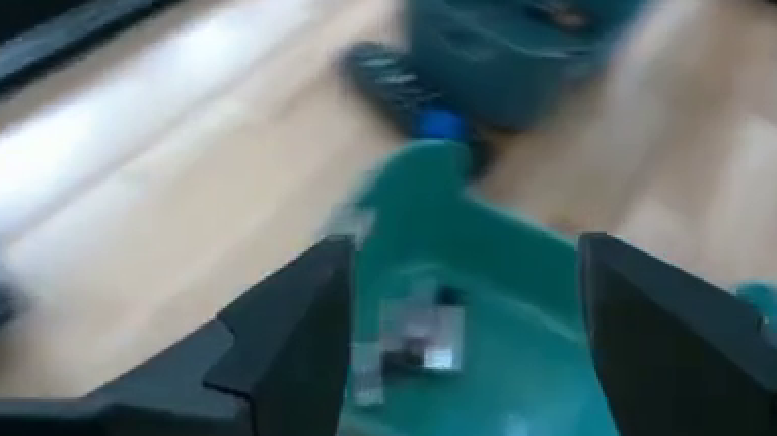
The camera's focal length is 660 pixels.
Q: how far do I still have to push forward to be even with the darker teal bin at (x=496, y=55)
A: 0.304 metres
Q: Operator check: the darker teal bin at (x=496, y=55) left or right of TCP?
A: right
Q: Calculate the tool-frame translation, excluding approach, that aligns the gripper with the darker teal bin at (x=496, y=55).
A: right by 0.038 metres; down by 0.027 metres
